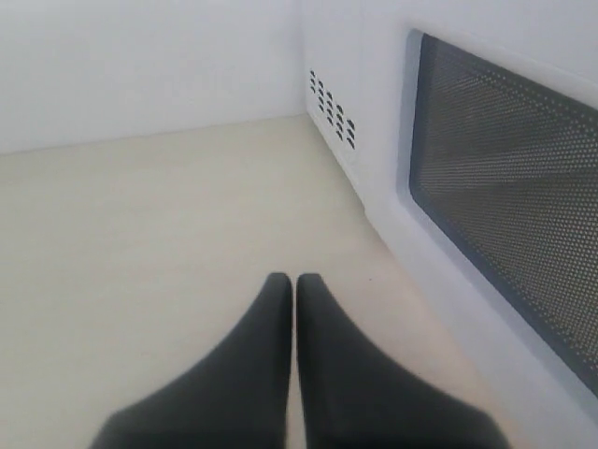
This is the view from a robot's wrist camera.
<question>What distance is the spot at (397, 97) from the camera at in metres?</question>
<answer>0.321 m.</answer>
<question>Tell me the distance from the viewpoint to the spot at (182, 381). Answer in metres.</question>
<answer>0.067 m.</answer>
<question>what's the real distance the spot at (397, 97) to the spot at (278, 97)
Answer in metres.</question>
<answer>0.362 m.</answer>
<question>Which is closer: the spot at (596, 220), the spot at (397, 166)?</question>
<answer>The spot at (596, 220).</answer>
